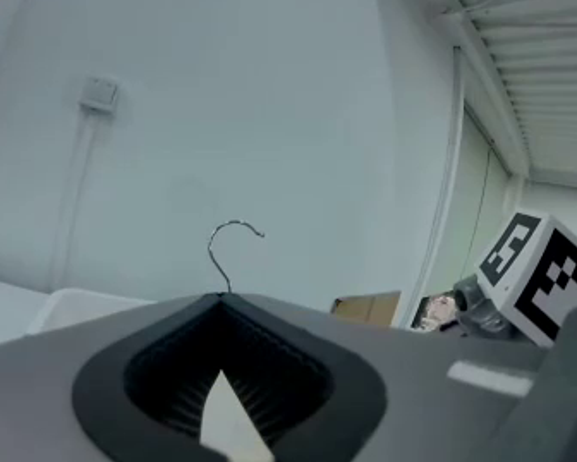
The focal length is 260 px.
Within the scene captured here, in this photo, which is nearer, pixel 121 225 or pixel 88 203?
pixel 88 203

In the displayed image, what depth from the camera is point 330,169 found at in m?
0.999

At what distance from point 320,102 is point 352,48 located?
32.8cm

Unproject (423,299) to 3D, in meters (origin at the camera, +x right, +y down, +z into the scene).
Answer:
(1.442, 0.759, 2.799)

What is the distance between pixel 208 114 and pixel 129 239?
1.381 ft

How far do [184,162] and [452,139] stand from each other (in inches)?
77.37

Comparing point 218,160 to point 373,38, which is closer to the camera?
point 218,160

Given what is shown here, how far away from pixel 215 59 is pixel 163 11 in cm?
20.4

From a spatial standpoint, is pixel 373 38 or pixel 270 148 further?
pixel 373 38

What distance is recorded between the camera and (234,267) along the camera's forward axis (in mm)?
853

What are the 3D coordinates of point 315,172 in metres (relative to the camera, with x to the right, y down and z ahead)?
(0.102, -0.212, 0.953)

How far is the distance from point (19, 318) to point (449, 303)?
3.712m

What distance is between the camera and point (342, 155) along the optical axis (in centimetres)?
102.2

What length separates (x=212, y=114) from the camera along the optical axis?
657mm

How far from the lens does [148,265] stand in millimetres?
675

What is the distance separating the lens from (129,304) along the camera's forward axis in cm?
27.7

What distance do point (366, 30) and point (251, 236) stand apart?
103.4 centimetres

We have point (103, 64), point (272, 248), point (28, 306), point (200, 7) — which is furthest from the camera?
point (272, 248)

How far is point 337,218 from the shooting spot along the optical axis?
110.0cm

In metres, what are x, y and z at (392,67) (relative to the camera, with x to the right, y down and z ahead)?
(0.558, -0.772, 1.129)

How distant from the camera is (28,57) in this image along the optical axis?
32.0 centimetres

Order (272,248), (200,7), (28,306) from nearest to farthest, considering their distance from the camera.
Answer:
(28,306)
(200,7)
(272,248)

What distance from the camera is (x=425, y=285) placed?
75.52 inches
